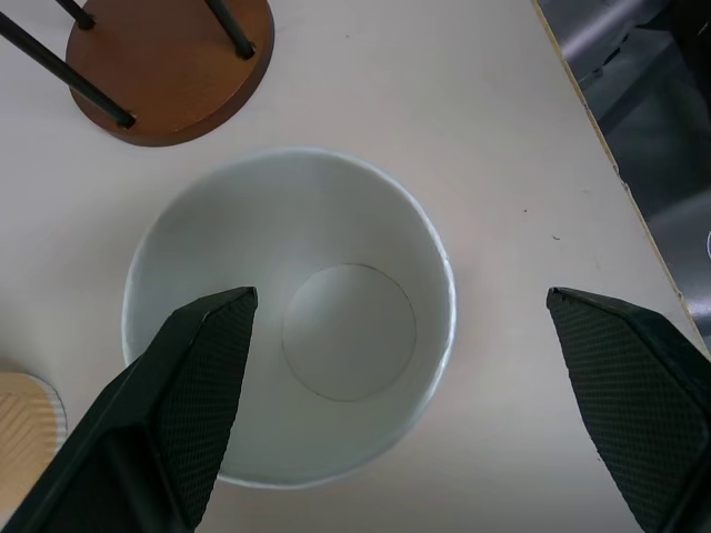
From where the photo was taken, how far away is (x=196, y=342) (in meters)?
0.070

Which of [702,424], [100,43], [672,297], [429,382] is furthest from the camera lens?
[100,43]

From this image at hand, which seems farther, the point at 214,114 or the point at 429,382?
the point at 214,114

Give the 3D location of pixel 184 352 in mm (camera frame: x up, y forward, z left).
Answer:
(-13, 68, 26)

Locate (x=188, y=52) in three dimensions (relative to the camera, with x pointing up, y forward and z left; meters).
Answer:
(0.104, 0.208, 0.081)

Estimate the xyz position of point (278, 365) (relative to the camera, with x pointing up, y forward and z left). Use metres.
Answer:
(-0.039, 0.175, 0.031)

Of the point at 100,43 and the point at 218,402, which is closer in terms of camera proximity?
the point at 218,402

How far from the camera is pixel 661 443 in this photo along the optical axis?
0.217 ft

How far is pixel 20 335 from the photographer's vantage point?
20.5 centimetres

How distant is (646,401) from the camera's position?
0.229 ft

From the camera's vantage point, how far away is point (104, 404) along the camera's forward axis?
0.060 m

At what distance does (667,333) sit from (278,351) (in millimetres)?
138

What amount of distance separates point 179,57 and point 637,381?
22.5 cm

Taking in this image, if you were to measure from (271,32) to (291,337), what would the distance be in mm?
143

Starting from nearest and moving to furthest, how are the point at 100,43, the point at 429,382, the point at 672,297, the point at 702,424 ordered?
the point at 702,424 → the point at 429,382 → the point at 672,297 → the point at 100,43

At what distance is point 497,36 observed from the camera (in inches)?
7.71

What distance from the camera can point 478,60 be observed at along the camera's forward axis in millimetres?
195

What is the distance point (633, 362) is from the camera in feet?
0.238

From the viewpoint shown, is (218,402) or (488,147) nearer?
(218,402)

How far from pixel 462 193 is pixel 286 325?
0.307 ft

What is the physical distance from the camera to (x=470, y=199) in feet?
0.607

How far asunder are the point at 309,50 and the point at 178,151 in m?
0.080

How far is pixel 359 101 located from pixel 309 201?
0.093 meters
